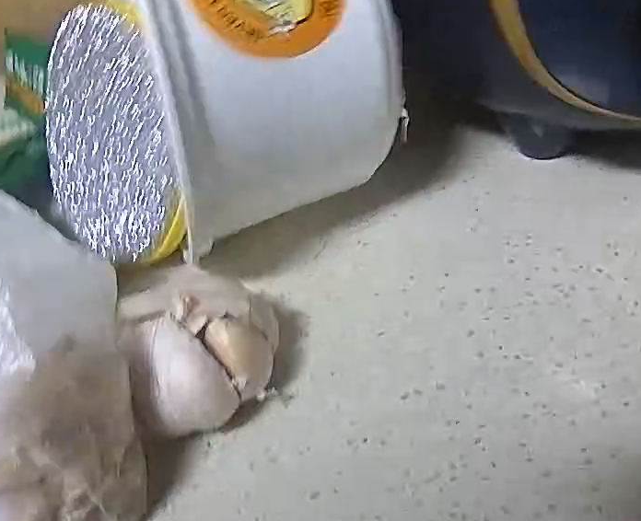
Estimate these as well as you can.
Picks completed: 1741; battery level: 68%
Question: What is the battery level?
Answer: 68%

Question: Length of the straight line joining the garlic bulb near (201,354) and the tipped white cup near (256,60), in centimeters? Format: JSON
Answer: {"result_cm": 8}

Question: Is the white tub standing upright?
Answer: No, it's on its side.

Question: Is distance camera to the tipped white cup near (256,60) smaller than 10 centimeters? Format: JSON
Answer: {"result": false}

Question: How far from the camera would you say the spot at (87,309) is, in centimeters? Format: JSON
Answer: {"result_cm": 17}

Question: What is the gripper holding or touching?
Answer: No gripper is visible, and nothing is seen being held.

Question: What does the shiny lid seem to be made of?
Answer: It seems to be made of silver foil.

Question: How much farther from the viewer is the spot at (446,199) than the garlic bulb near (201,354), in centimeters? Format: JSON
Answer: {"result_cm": 7}

